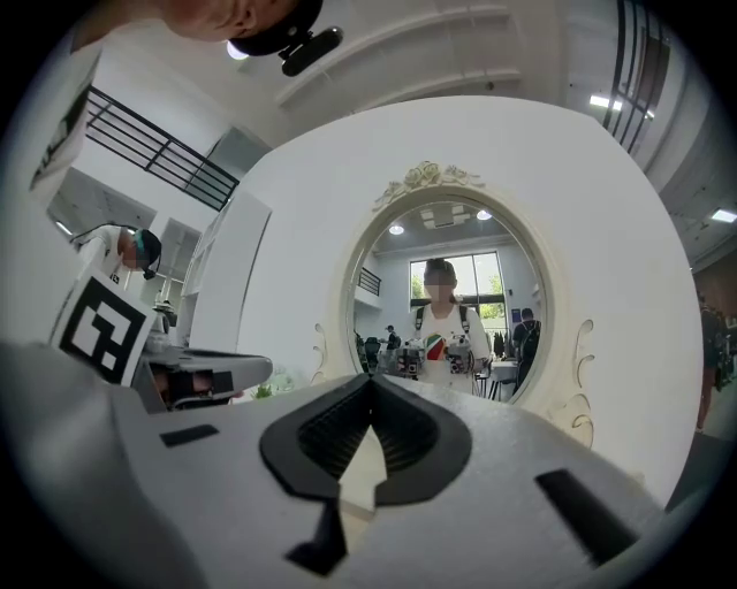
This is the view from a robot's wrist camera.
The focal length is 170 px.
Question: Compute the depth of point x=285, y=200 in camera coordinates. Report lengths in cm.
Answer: 94.8 centimetres

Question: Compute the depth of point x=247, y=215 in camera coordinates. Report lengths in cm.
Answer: 88.4 centimetres

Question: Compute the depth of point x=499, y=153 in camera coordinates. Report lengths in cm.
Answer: 35.4 centimetres

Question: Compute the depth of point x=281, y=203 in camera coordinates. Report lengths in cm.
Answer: 97.1 centimetres

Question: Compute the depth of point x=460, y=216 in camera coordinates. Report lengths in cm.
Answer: 41.0 centimetres

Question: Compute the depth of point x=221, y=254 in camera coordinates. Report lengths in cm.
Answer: 75.4 centimetres

